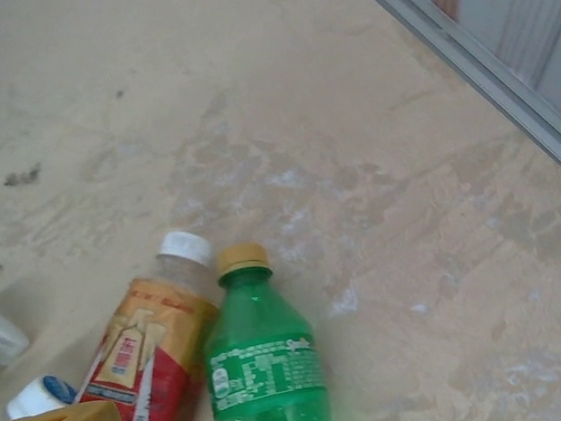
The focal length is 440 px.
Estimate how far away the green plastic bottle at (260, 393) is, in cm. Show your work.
Actual size: about 5.7 cm
Endpoints: (212, 401), (324, 384)
Size in the image = sqrt((324 - 212)^2 + (401 - 384)^2) = 113 px
Distance = focal length * actual size / size in the image = 440 * 5.7 / 113 = 22.2 cm
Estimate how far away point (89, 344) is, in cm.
29.3
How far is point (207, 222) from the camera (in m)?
0.31
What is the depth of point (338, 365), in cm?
27.1
